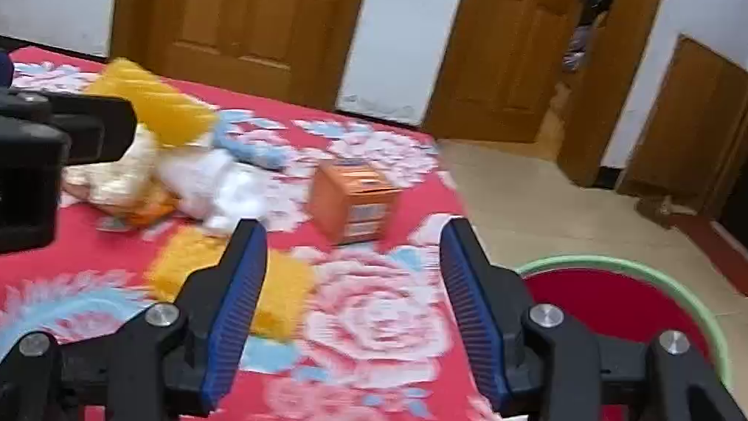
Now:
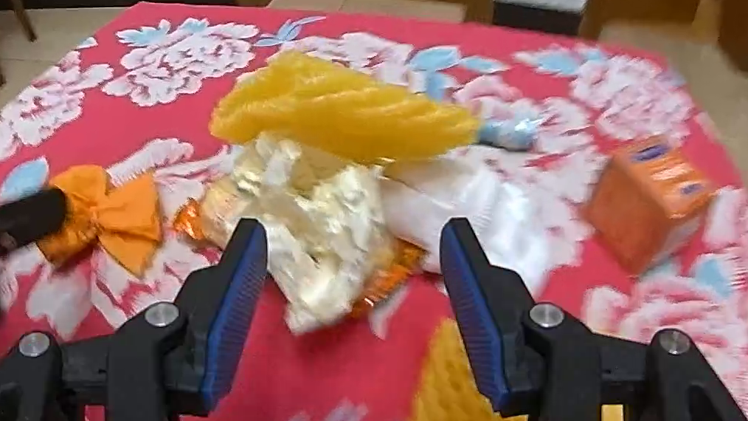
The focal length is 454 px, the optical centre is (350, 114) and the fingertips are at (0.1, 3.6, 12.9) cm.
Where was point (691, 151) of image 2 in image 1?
[418, 190]
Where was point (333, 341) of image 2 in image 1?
[121, 239]
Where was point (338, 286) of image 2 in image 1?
[120, 183]
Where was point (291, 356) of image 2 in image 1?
[94, 241]
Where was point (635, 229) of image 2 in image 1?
[332, 211]
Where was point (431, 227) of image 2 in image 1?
[185, 182]
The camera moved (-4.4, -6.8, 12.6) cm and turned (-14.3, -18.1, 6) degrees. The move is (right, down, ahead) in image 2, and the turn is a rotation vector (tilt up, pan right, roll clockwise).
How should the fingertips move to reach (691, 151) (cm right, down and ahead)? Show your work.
Same point in image 1: (418, 190)
Lens distortion: too large to triangulate
Estimated depth ≈ 24.9 cm
Right of the camera ≈ 23.7 cm
Down from the camera ≈ 2.5 cm
From the fingertips = (right, down, depth) - fingertips = (23.7, 2.5, 24.9) - (0.1, 3.6, 12.9) = (23.6, -1.1, 12.0) cm
If I closed now, would that point be between the fingertips? no
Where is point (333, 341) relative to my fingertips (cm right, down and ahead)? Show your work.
Same point in image 1: (121, 239)
Lens distortion: large, but it mostly cancels out here
With the camera's turn undone = (121, 239) rotated by (14.3, 18.1, -6) degrees = (293, 129)
Disparity in y = 129 - 341 = -212 px
Pixels from centre = 129 - 114 = 15 px
Depth = (focal length × move down - pixels from centre × move ahead) / disparity = (454 × (-6.8) - 15 × 12.6) / (-212) = (-3087.2 - 189) / (-212) = -3276.2 / (-212) = 15.5 cm
Right of the camera ≈ -0.6 cm
Down from the camera ≈ 8.5 cm
From the fingertips = (right, down, depth) - fingertips = (-0.6, 8.5, 15.5) - (0.1, 3.6, 12.9) = (-0.7, 4.9, 2.6) cm
If I closed now, would that point be between the fingertips? no
